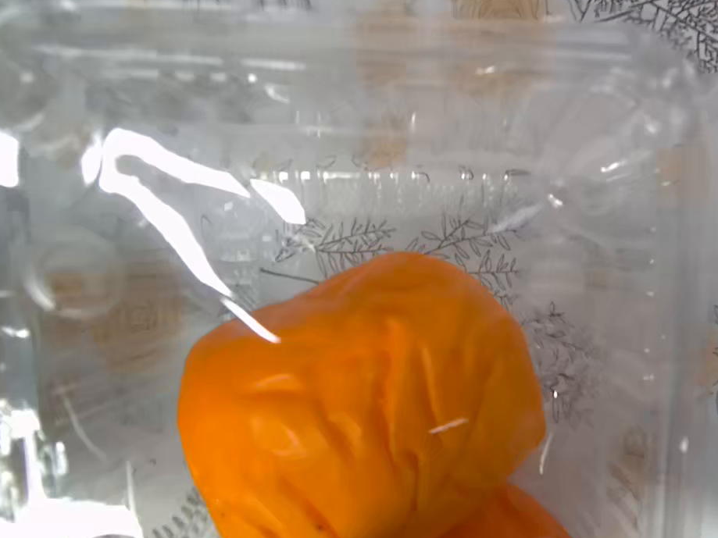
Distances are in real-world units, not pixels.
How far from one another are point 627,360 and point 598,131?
2.86 inches

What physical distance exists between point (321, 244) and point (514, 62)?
9.3 cm

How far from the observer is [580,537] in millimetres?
149

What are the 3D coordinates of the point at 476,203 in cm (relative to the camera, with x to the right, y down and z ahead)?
(4.3, -2.1, 18.3)

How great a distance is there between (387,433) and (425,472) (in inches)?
0.45

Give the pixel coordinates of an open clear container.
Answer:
[300,91]

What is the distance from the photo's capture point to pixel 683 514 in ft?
0.450

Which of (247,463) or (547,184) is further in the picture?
(547,184)

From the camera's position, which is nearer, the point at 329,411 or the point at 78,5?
the point at 329,411

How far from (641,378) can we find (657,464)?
26 mm

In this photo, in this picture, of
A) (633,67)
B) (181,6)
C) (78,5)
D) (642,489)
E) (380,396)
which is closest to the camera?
(380,396)

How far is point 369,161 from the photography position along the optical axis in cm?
20.4

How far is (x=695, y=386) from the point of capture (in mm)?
141

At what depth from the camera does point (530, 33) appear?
18.4cm

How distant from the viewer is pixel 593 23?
17.5 centimetres

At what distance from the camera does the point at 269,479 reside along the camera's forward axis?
4.49 inches

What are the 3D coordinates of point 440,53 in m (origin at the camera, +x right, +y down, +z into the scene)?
(0.032, -0.073, 0.198)

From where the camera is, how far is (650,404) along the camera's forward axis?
14.7cm
